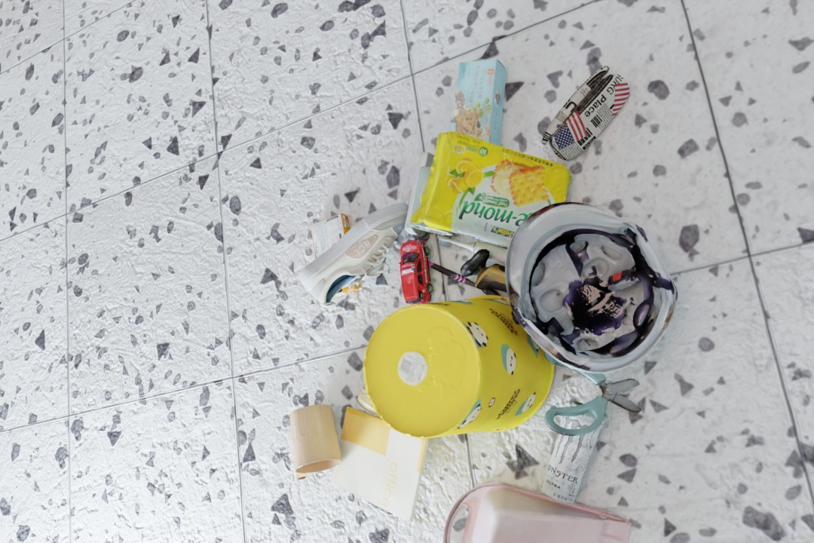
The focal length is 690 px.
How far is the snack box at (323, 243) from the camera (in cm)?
133.6
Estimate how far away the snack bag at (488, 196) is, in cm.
113.2
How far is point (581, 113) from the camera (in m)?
1.106
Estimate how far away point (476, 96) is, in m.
1.208
